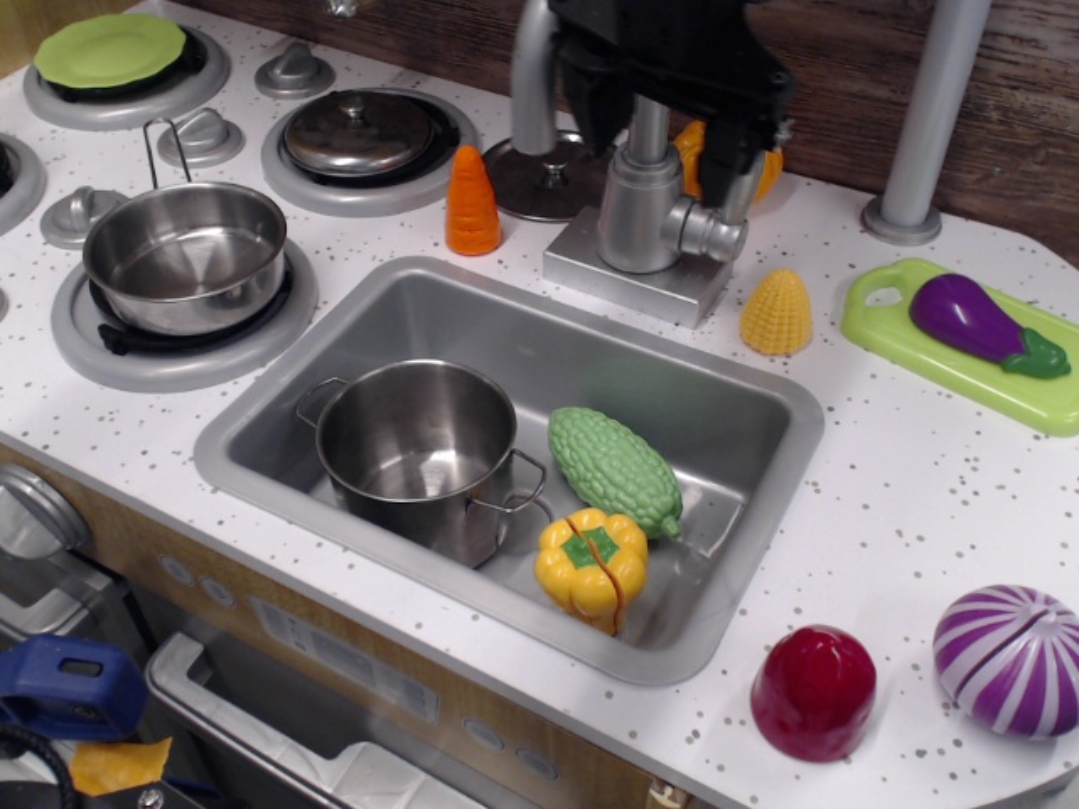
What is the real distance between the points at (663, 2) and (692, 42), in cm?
2.7
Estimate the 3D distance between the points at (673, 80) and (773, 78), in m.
0.042
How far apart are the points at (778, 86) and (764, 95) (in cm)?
0.5
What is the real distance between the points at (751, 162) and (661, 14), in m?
0.084
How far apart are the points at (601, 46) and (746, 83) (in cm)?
6.6
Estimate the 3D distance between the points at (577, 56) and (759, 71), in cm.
7.2
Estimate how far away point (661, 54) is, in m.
0.347
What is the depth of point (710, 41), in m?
0.350
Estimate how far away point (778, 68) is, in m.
0.341
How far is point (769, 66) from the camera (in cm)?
34.2
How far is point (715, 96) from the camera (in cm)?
36.2
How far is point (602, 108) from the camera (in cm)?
41.2
